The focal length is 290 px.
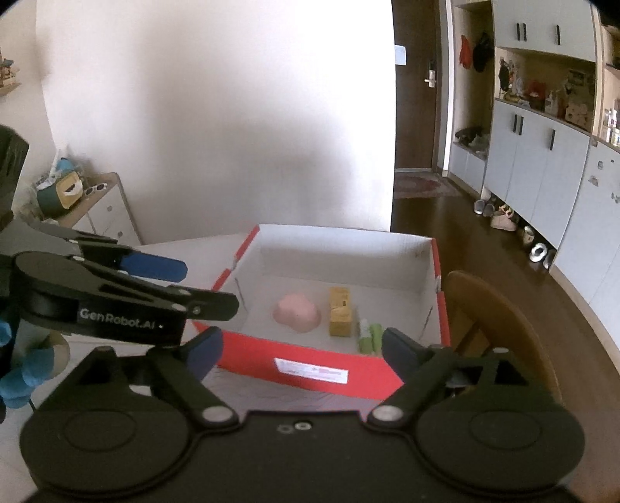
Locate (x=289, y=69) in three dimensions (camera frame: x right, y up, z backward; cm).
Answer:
(-5.7, 75.8, -94.1)

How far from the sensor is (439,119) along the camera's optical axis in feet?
8.060

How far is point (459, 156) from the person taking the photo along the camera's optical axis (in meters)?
2.393

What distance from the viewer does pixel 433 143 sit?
8.748 feet

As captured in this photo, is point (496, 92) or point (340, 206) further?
point (496, 92)

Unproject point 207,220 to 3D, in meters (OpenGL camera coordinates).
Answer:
(-0.468, 0.207, -1.325)

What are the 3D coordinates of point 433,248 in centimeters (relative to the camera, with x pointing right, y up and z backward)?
(18.0, 2.2, -37.6)

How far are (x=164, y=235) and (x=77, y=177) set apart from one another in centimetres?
55.1

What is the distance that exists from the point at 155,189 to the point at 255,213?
1.641ft

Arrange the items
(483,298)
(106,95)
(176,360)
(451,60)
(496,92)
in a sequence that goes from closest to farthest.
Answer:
1. (176,360)
2. (483,298)
3. (106,95)
4. (496,92)
5. (451,60)

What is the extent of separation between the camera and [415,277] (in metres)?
0.433

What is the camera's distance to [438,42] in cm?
194.9

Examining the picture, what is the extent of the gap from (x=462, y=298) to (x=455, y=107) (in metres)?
2.675

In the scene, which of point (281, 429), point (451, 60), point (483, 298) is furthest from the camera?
point (451, 60)

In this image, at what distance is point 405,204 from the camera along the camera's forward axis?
2288mm

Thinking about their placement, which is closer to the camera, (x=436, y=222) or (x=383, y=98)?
(x=383, y=98)

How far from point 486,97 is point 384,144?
6.598ft

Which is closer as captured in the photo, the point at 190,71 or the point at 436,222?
the point at 190,71

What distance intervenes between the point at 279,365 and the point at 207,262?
330 millimetres

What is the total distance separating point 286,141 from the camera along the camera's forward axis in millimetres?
1130

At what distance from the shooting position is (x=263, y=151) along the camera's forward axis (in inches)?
45.31

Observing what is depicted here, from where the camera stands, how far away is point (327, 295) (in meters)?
0.467

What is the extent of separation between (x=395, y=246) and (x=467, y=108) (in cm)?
278.2
